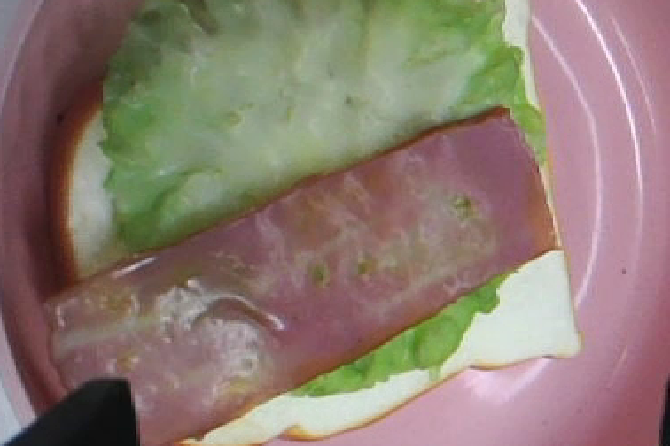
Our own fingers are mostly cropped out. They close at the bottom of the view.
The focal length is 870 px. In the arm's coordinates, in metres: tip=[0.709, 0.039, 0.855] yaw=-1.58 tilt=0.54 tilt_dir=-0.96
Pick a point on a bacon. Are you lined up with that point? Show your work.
Bacon: pixel (302, 275)
Spot straight below the gripper: (221, 325)
Gap right in the picture ≈ 0.019 m
Gap up in the picture ≈ 0.011 m
Picture right, in the arm's axes = (cos(yaw), sin(yaw)) = (cos(-1.58), sin(-1.58)) = (-0.009, -1.000)
Picture up, in the arm's axes = (-sin(yaw), cos(yaw)) = (1.000, -0.009)
Move = gap right × picture right + gap up × picture up = 0.019 × (-0.009, -1.000) + 0.011 × (1.000, -0.009) = (0.011, -0.019) m
Goal = tip + move = (0.709, 0.039) + (0.011, -0.019) = (0.720, 0.020) m
Distance to move = √(0.011² + (-0.019)²) = 0.022 m
Lined up (within 0.02 m)? 0.022 ≥ 0.02, so no
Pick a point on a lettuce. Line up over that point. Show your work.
Lettuce: pixel (286, 69)
Spot straight below the gripper: (221, 325)
Gap right in the picture ≈ 0.016 m
Gap up in the picture ≈ 0.059 m
Picture right, in the arm's axes = (cos(yaw), sin(yaw)) = (cos(-1.58), sin(-1.58)) = (-0.009, -1.000)
Picture up, in the arm's axes = (-sin(yaw), cos(yaw)) = (1.000, -0.009)
Move = gap right × picture right + gap up × picture up = 0.016 × (-0.009, -1.000) + 0.059 × (1.000, -0.009) = (0.059, -0.017) m
Goal = tip + move = (0.709, 0.039) + (0.059, -0.017) = (0.768, 0.022) m
Distance to move = √(0.059² + (-0.017)²) = 0.061 m
Already lined up (within 0.02 m)? 0.061 ≥ 0.02, so no
